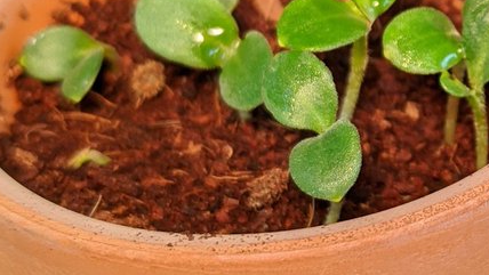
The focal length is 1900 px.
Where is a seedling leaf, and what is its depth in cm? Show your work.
Location: (185, 25)
Opposite edges: (138, 0), (233, 48)
Span in pixels = √((233 − 138)² + (48 − 0)²) = 106 px
Real span ≈ 1.2 cm
Depth = focal length × real span ÷ span in pixels = 1900 × 1.2 ÷ 106 = 21.5 cm
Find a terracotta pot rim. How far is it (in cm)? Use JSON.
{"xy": [135, 242], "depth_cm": 19.3}
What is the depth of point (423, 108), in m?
0.23
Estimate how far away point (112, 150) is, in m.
0.22
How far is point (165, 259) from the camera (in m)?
0.19
